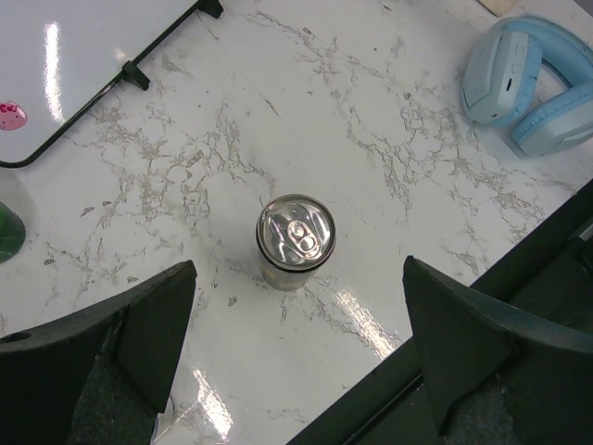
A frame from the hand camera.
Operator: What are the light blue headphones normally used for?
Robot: Listening to audio
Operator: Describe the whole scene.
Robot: A silver can with a pull tab stands on a white, marble-patterned surface between two dark gripper fingers. Light blue headphones lie at the upper right, and a white panel with a black edge is at the upper left. Part of a green object shows at the left edge.
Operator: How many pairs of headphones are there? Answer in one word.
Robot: One
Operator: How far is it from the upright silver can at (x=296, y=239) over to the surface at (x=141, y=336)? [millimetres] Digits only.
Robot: 154
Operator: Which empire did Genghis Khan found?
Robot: The Mongol Empire
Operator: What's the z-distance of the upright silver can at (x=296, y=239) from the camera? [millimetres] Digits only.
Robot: 247
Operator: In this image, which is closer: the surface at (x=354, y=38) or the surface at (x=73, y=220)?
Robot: surface at (x=73, y=220)
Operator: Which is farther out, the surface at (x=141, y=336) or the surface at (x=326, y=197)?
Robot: surface at (x=326, y=197)
